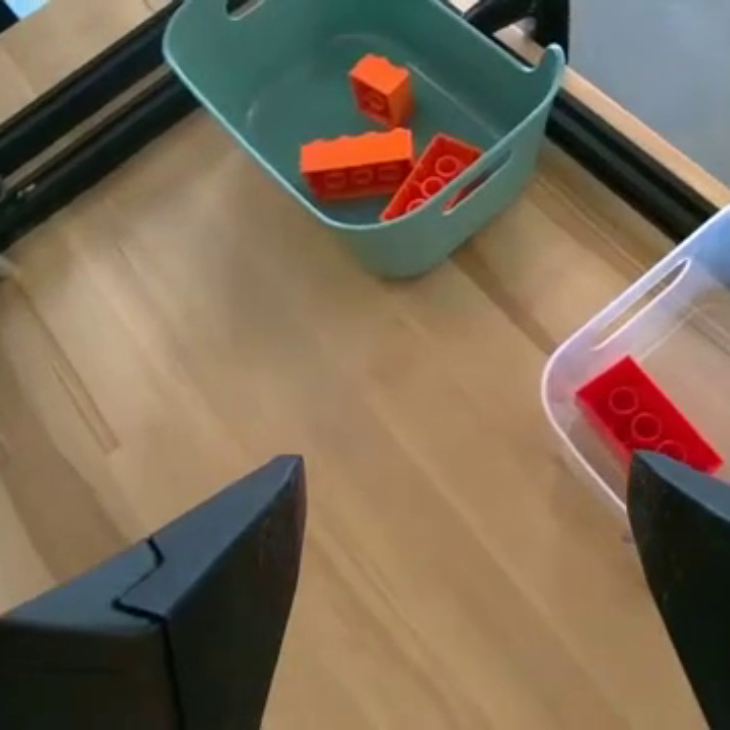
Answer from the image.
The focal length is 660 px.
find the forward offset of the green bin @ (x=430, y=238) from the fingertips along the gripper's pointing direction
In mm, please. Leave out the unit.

240

